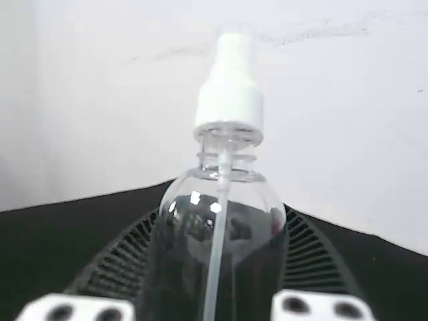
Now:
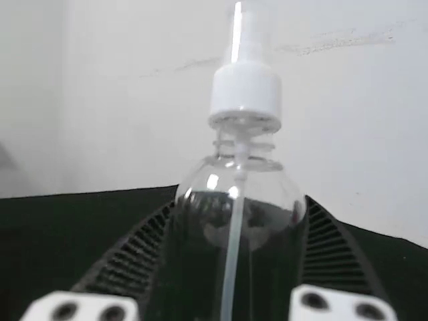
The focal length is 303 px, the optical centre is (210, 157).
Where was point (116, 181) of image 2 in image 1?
[104, 171]
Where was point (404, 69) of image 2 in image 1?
[378, 61]
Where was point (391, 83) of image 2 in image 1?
[366, 76]
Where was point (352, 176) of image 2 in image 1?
[329, 168]
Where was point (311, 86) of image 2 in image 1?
[289, 78]
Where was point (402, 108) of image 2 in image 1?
[376, 100]
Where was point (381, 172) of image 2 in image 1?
[356, 164]
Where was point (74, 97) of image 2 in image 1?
[56, 87]
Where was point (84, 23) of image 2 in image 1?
[59, 8]
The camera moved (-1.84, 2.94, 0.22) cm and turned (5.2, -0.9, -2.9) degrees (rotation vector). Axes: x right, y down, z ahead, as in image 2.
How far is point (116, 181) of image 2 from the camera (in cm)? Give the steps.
Same point in image 1: (104, 171)
Lens distortion: small
With the camera's turn undone = (104, 171) rotated by (-5.2, 0.9, 2.9) degrees = (107, 193)
Shift in y = 193 - 181 = 12 px
Pixels from centre = 193 - 157 = 36 px
Depth = (focal length · move down - pixels from centre · move ahead) / shift = (303 · 2.94 - 36 · 0.22) / 12 = (890.82 - 7.92) / 12 = 882.9 / 12 = 73.6 cm
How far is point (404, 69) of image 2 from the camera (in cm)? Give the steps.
Same point in image 1: (378, 61)
Lens distortion: small
With the camera's turn undone = (378, 61) rotated by (-5.2, 0.9, 2.9) degrees = (384, 98)
Shift in y = 98 - 69 = 29 px
Pixels from centre = 98 - 157 = -59 px
Depth = (focal length · move down - pixels from centre · move ahead) / shift = (303 · 2.94 - (-59) · 0.22) / 29 = (890.82 - (-12.98)) / 29 = 903.8 / 29 = 31.2 cm
